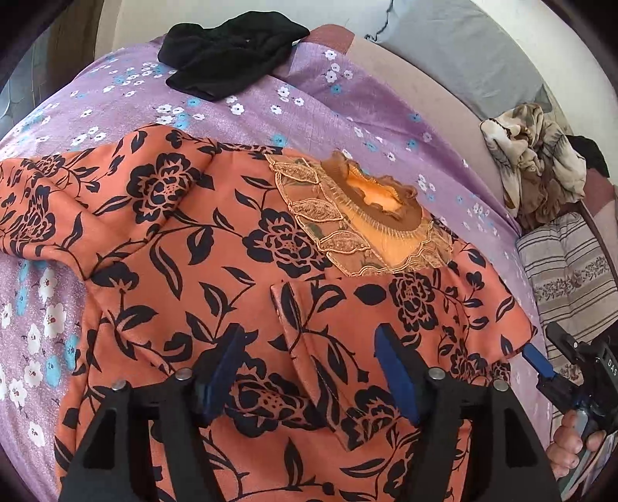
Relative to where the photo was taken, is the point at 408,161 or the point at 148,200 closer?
the point at 148,200

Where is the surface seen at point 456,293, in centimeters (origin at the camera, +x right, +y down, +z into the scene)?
(18.3, 3.3, 25.1)

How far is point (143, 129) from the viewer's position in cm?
15.8

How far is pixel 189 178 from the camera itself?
6.62 inches

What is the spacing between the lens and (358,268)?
0.209 m

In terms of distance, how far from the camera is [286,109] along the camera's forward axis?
323mm

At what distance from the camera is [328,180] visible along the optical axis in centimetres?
24.7

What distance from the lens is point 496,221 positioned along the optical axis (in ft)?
1.658

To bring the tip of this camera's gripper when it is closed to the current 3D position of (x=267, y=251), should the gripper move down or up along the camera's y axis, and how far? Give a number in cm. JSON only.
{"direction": "up", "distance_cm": 4.6}

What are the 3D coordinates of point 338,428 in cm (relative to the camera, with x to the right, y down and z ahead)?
(1.8, 9.7, 11.8)

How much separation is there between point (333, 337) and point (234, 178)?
160mm

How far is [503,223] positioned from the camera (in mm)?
518

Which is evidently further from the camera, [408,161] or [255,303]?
[408,161]

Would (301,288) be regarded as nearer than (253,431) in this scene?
No

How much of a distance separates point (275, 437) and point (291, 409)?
24mm

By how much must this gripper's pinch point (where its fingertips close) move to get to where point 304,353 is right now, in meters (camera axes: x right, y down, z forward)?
(-0.002, 0.019, 0.010)

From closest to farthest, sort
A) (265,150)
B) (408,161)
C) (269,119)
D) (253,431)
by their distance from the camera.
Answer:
1. (253,431)
2. (265,150)
3. (269,119)
4. (408,161)

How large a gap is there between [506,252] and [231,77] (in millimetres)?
727

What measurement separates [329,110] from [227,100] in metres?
0.175

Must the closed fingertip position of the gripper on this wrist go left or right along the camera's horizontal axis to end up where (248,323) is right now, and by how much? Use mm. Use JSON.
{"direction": "left", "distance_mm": 38}

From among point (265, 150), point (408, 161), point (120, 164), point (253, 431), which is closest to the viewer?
point (253, 431)

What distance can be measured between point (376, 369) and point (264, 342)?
0.265ft

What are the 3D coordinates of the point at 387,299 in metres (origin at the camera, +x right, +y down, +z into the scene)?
(0.067, 0.028, 0.192)

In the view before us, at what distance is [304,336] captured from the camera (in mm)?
146

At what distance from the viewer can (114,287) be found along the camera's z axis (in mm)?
103

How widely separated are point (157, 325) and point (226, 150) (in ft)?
0.607

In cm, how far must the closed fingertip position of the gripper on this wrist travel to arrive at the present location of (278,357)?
3.2
